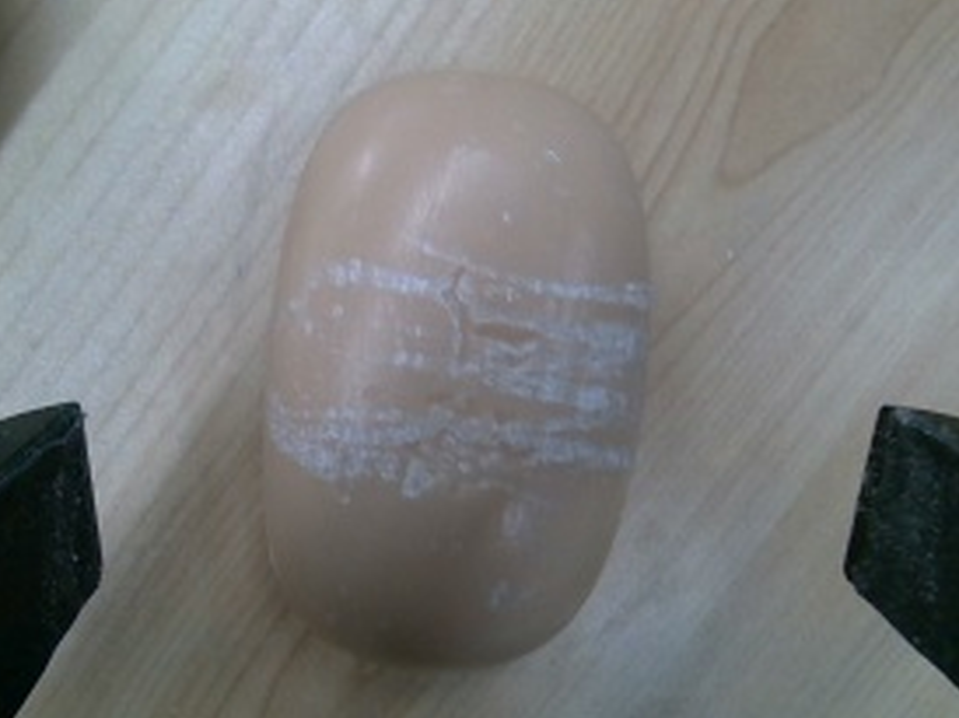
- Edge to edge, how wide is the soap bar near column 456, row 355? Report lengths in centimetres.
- around 5.5 cm
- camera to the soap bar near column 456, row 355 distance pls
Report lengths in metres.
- around 0.106 m
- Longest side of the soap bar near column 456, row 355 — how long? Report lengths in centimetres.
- around 9.0 cm
